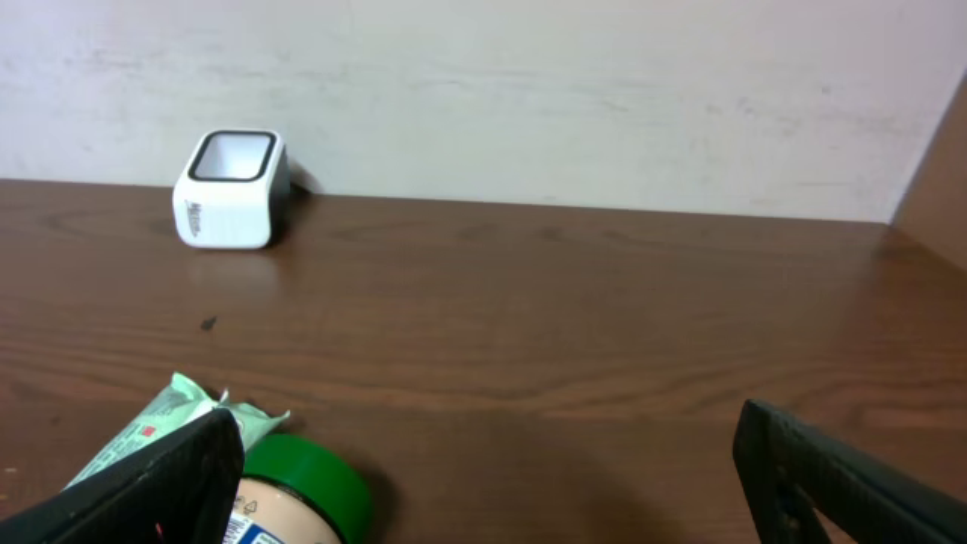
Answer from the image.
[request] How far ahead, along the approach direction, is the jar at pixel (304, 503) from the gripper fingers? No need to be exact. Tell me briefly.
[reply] Still 7 cm.
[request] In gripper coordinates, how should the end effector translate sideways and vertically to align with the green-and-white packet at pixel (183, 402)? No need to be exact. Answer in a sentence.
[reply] Move the gripper 17 cm left and 12 cm down.
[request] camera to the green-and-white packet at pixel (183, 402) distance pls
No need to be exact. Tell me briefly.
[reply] Maybe 28 cm.
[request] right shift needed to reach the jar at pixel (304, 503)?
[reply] no
